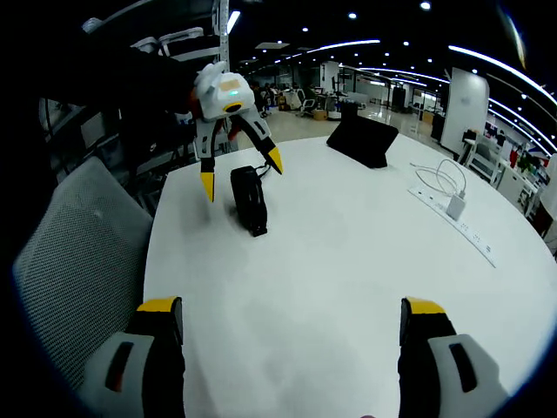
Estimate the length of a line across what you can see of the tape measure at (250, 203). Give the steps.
Actual size: about 11.1 cm
Opposite edges: (243, 167), (257, 235)
Size in pixels = sqrt((257 - 243)^2 + (235 - 167)^2) = 69 px
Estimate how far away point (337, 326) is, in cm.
17.5
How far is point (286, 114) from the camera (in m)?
4.955
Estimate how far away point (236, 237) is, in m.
0.292
